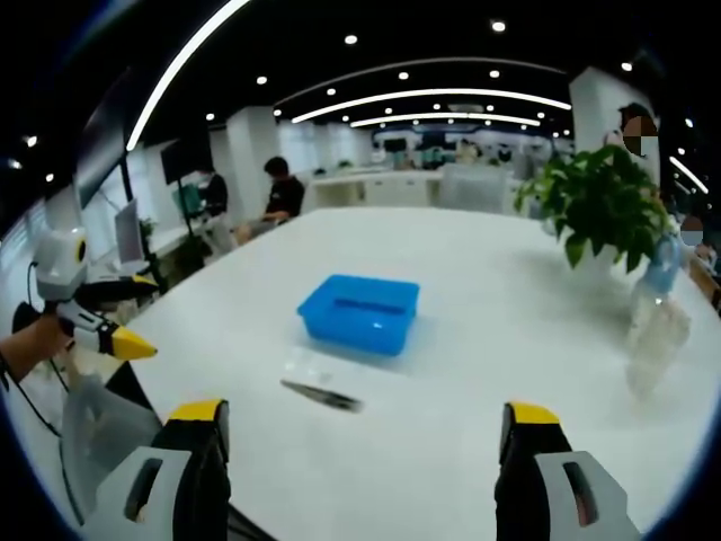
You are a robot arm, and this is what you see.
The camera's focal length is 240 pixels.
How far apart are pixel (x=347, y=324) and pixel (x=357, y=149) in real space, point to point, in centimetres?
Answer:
Approximately 552.9 cm
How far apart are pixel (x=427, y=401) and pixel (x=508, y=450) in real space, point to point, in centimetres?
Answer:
Approximately 21.4 cm
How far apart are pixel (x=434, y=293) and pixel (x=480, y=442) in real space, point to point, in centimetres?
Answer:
Approximately 30.0 cm
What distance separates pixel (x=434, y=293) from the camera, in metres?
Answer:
Approximately 0.453 m
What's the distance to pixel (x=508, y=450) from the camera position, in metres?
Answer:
Approximately 0.062 m
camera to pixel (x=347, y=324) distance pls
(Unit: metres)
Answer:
Approximately 0.331 m
